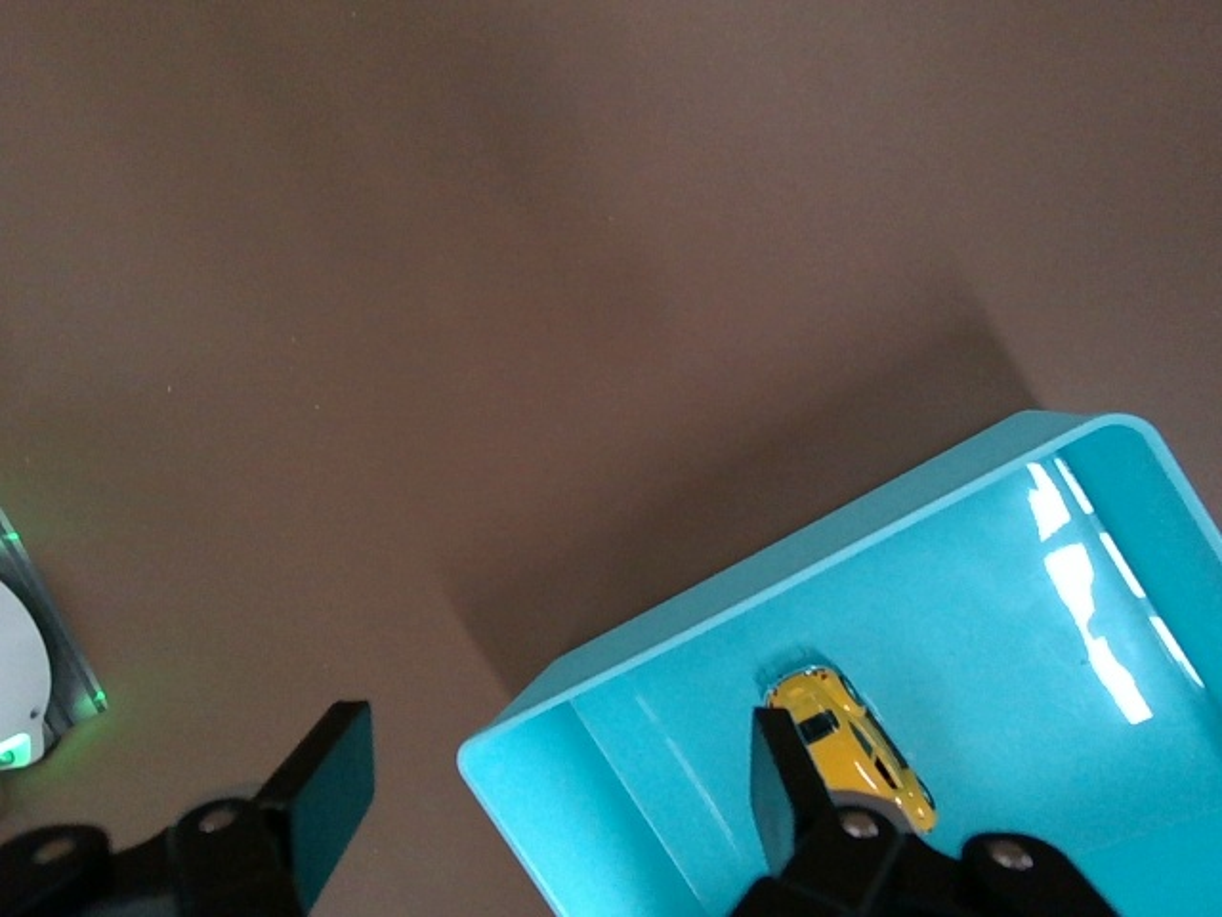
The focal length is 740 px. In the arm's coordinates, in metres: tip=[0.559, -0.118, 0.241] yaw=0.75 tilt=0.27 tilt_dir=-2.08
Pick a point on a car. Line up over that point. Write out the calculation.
Car: at (852, 744)
Going straight down, the gripper lands at: (706, 486)
Error right in the picture: about 0.078 m
Error up in the picture: about -0.118 m
Picture right, in the arm's axes = (cos(yaw), sin(yaw)) = (cos(0.75), sin(0.75)) = (0.732, 0.682)
Picture up, in the arm's axes = (-sin(yaw), cos(yaw)) = (-0.682, 0.732)
Move = error right * picture right + error up * picture up = 0.078 * (0.732, 0.682) + (-0.118) * (-0.682, 0.732) = (0.138, -0.033) m
Target = tip + move = (0.559, -0.118) + (0.138, -0.033) = (0.697, -0.151) m
Distance to move = sqrt(0.138^2 + (-0.033)^2) = 0.142 m
Lined up before the move (within 0.02 m)? 0.142 >= 0.02, so no
